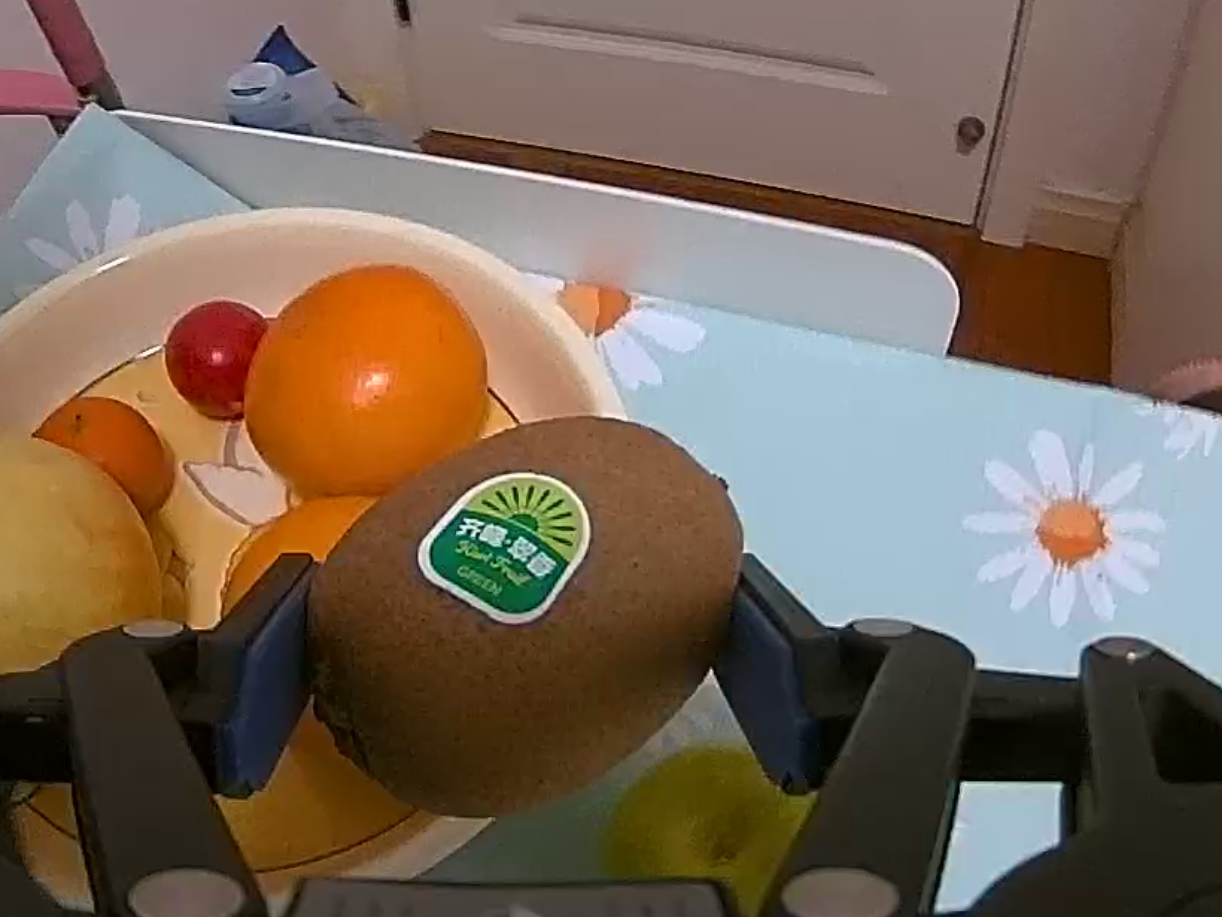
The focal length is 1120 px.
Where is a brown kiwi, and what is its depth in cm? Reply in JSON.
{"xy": [473, 711], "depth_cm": 11.7}
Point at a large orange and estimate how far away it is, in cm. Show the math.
Pixel: (364, 382)
Edges: (255, 445), (467, 319)
Apparent span = sqrt((467 - 255)**2 + (445 - 319)**2) = 247 px
True span ~ 5.9 cm
Distance = focal length * true span / apparent span = 1120 * 5.9 / 247 = 26.8 cm
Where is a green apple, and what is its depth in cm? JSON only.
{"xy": [704, 813], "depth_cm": 18.4}
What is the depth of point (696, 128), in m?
1.402
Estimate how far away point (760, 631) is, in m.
0.117
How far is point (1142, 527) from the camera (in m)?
0.254
